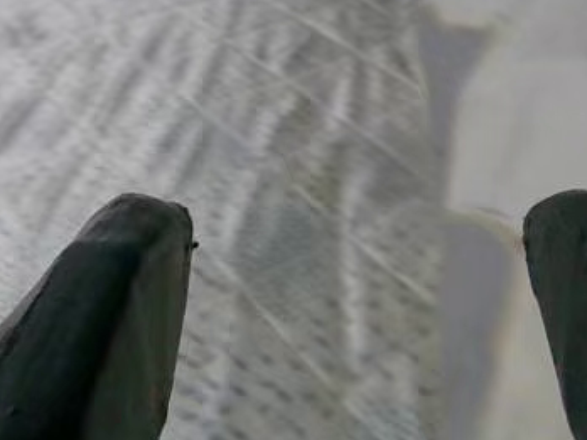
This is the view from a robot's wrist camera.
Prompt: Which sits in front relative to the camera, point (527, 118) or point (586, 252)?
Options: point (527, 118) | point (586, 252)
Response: point (586, 252)

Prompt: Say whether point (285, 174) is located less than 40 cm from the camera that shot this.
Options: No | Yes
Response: No

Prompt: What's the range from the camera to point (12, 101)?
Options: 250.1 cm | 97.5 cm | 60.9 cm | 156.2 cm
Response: 60.9 cm

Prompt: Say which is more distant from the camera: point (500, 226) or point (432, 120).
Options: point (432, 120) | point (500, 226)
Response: point (432, 120)

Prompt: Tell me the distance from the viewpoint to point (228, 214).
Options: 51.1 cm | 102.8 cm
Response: 51.1 cm

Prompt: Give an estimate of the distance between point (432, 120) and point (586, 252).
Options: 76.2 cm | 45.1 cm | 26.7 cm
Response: 45.1 cm

